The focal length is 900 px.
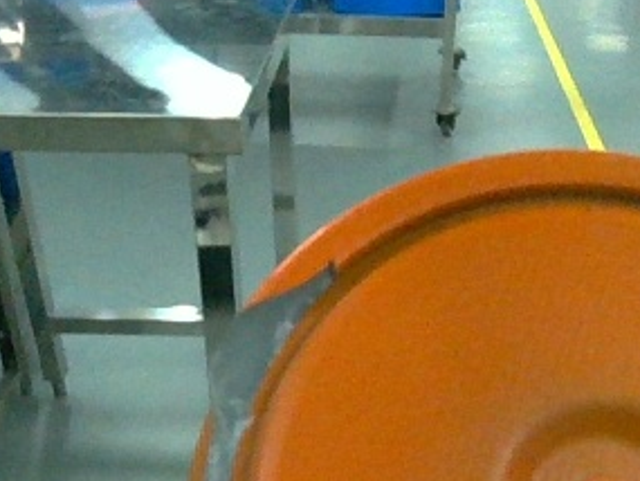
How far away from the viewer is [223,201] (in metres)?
0.919

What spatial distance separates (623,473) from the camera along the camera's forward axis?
0.262 feet

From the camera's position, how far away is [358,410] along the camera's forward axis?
82 millimetres

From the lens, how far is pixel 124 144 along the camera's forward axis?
898mm

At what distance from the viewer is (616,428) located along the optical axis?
3.16 inches
